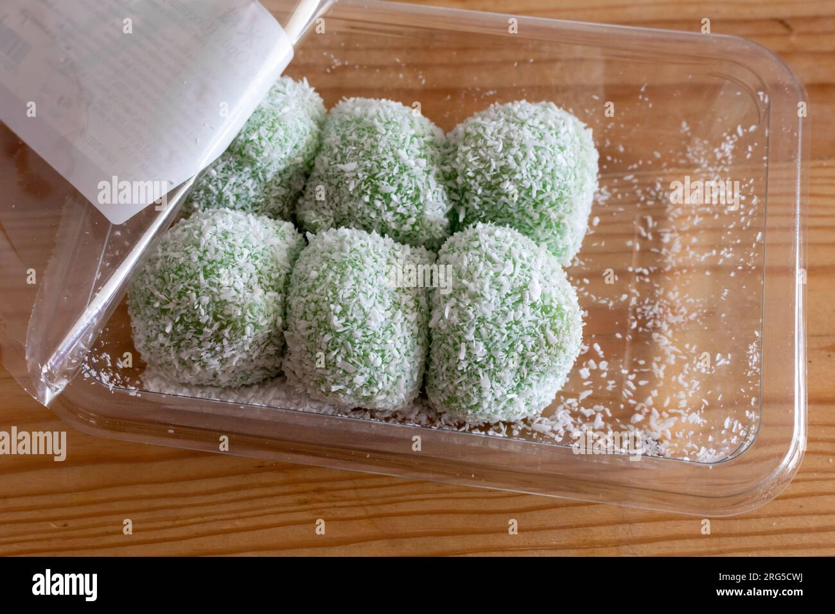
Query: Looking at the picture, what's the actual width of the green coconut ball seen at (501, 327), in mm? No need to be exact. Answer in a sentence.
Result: For the green coconut ball seen at (501, 327), the width is 35 mm.
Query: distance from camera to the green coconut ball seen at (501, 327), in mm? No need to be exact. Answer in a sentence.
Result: From the look of it, the green coconut ball seen at (501, 327) is 249 mm from the camera.
